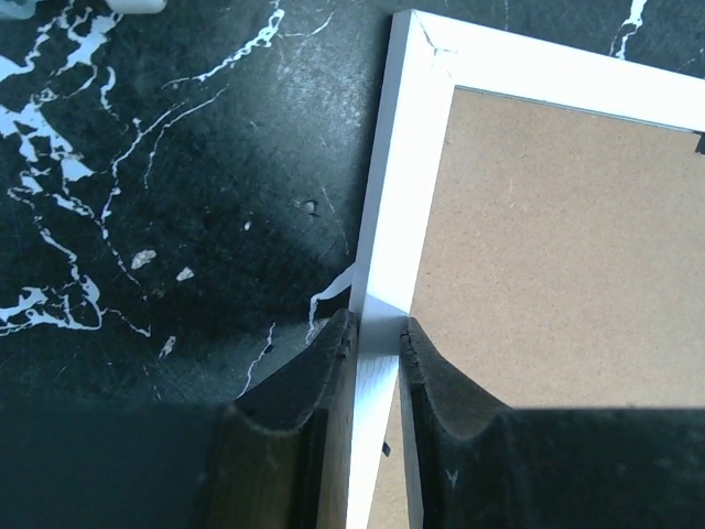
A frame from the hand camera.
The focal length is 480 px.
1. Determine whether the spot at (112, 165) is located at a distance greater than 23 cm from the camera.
No
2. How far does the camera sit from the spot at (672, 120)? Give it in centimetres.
15.3 cm, roughly.
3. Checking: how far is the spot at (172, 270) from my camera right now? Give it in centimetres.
13.8 cm.
